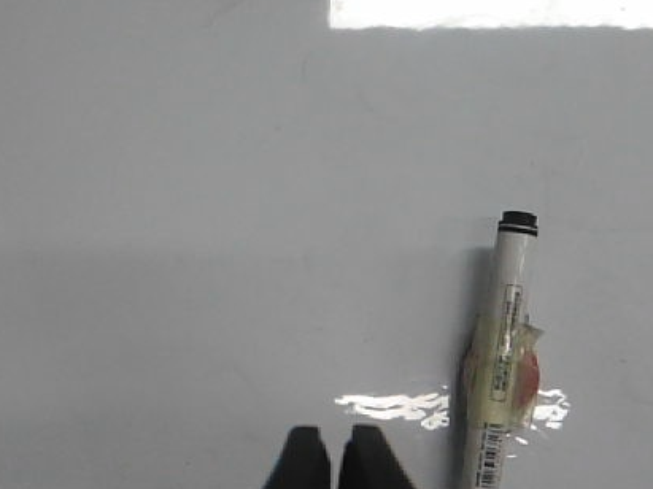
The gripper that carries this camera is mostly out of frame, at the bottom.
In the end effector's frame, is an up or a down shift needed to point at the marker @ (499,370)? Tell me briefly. Move the gripper down.
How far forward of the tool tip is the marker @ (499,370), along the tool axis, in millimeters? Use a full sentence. Only counting the approach direction, the marker @ (499,370) is forward of the fingertip plane by 162 mm.
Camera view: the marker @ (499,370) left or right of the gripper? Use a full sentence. With respect to the fingers, the marker @ (499,370) is located on the right.
